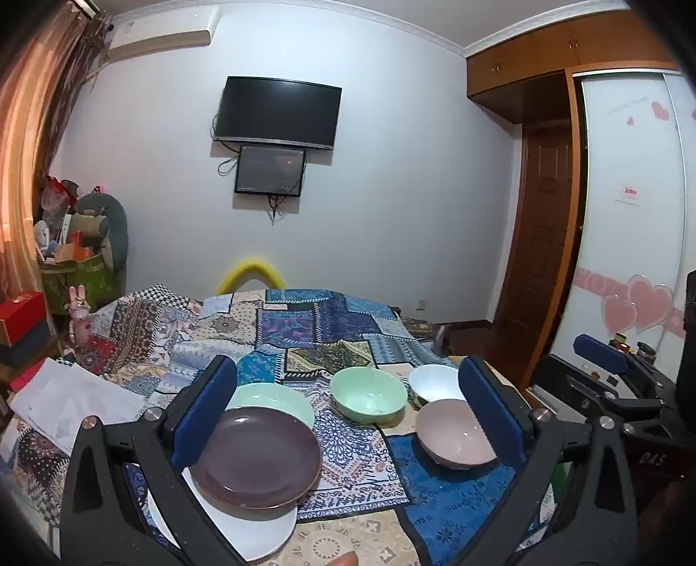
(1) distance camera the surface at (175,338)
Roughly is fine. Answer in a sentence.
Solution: The surface at (175,338) appears at a camera distance of 0.7 meters.
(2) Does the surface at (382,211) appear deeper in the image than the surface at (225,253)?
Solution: Yes.
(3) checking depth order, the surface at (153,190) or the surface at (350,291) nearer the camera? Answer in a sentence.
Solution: Of the surface at (153,190) and the surface at (350,291), the camera is closer to the surface at (153,190).
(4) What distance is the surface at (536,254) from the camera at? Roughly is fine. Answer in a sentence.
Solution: Relative to the camera, the surface at (536,254) sits at a depth of 1.8 meters.
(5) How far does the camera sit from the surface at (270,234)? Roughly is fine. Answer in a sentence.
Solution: The photo places the surface at (270,234) at a depth of 1.6 meters.
